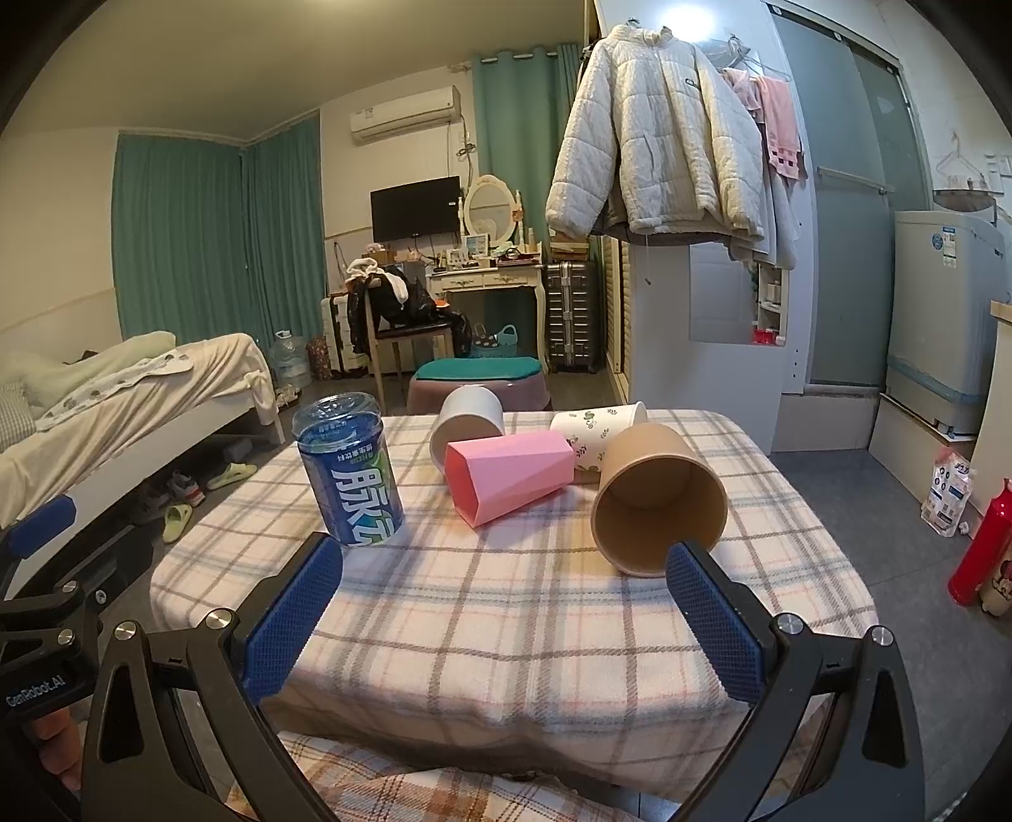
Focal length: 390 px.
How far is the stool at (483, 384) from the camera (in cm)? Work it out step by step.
Actual size ≈ 31.8 cm
Endpoints: (409, 387), (546, 383)
Size in the image = √((546 − 409)² + (387 − 383)²) = 137 px
Distance from the camera = focal length × actual size ÷ size in the image = 390 × 31.8 ÷ 137 = 90.5 cm
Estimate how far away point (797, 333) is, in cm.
111.9
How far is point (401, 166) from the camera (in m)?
2.473
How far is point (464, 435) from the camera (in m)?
0.348
